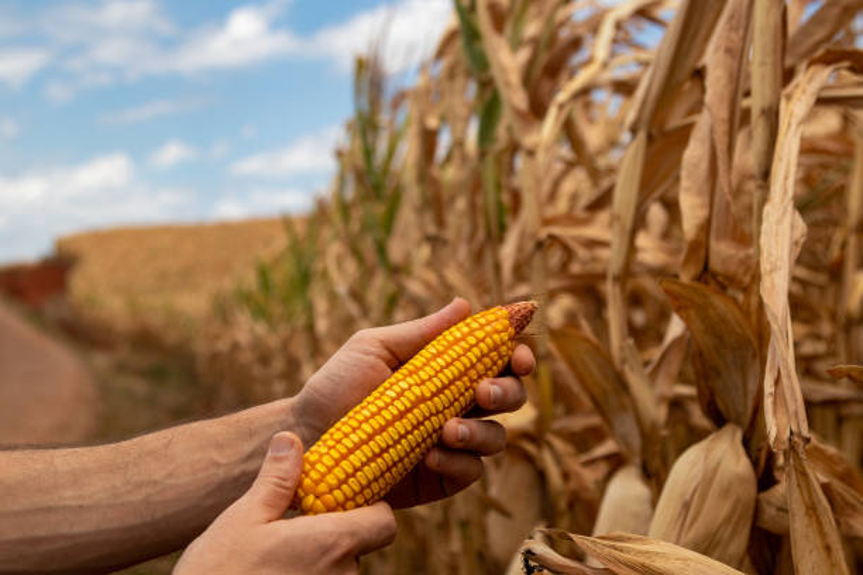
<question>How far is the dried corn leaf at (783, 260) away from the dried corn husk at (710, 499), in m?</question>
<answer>0.201m</answer>
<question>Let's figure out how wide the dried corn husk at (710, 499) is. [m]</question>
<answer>0.072m</answer>
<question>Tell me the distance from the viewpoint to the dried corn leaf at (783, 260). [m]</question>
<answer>0.935m</answer>
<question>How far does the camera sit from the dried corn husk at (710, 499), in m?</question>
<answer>1.009m</answer>
